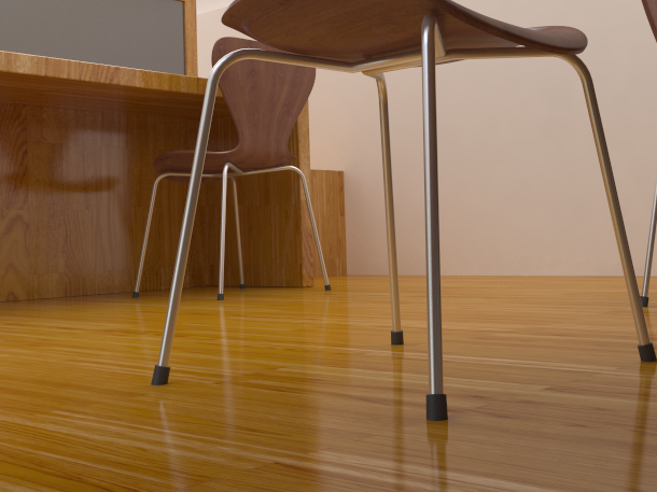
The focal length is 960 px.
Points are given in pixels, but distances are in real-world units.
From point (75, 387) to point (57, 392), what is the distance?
3 centimetres

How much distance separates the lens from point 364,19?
0.93 meters

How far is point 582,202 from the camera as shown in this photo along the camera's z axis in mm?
3124

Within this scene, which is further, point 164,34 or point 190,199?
point 164,34

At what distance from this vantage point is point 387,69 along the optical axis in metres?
1.08

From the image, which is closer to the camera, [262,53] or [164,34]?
[262,53]

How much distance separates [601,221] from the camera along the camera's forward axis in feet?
10.1

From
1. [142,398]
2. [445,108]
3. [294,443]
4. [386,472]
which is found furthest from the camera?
[445,108]

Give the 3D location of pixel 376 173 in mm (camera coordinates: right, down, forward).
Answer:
(187, -281, 3704)

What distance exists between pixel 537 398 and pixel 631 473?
0.89 feet

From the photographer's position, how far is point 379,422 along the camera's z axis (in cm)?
78

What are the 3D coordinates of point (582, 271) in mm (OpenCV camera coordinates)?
(830, 84, 3135)

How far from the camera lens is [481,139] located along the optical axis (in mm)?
3374

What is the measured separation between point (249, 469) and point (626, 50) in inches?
106

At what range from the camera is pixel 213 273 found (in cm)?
320

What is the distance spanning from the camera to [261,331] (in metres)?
1.58

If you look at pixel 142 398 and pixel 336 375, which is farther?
pixel 336 375

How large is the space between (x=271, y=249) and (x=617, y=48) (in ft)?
4.18

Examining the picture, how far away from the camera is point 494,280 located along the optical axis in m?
3.01

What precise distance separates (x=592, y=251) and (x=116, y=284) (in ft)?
4.99

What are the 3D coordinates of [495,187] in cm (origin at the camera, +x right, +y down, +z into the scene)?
(59, -20, 334)

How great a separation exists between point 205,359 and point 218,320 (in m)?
0.60

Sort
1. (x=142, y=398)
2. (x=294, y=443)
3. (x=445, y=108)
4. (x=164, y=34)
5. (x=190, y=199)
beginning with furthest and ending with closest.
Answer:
(x=445, y=108), (x=164, y=34), (x=190, y=199), (x=142, y=398), (x=294, y=443)
